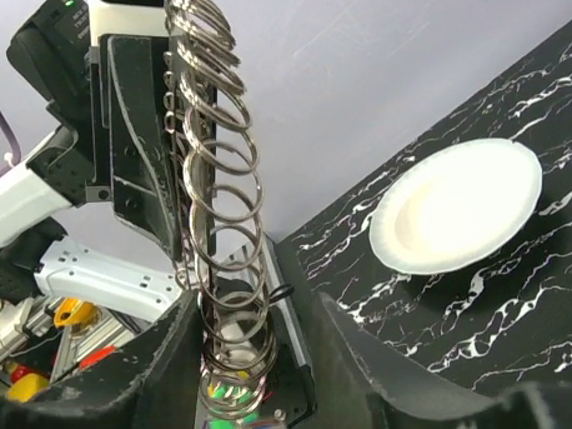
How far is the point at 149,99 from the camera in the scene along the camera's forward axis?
25.0cm

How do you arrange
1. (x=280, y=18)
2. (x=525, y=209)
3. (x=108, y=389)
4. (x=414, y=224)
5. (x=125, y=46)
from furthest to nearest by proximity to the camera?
1. (x=280, y=18)
2. (x=414, y=224)
3. (x=525, y=209)
4. (x=125, y=46)
5. (x=108, y=389)

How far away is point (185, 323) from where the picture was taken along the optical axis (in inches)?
4.39

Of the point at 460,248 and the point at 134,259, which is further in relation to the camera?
the point at 134,259

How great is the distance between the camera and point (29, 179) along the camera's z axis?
0.42 m

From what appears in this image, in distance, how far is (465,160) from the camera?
0.63m

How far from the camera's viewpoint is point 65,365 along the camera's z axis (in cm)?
103.9

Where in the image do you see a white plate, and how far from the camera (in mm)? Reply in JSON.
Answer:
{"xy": [457, 206], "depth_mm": 608}

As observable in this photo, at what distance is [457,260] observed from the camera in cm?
52.9

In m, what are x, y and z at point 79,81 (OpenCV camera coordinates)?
(-0.145, -0.093, 0.339)

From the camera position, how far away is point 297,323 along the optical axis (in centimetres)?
67.1

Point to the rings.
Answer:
(220, 244)

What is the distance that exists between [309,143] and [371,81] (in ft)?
0.46

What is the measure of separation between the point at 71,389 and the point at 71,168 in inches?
13.80

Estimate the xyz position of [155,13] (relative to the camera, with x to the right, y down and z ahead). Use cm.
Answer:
(-7.3, -11.2, 27.4)

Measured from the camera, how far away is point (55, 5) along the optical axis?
12.38 inches

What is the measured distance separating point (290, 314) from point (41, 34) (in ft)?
1.57

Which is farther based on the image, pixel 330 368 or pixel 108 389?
pixel 330 368

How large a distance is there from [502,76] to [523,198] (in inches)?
12.32
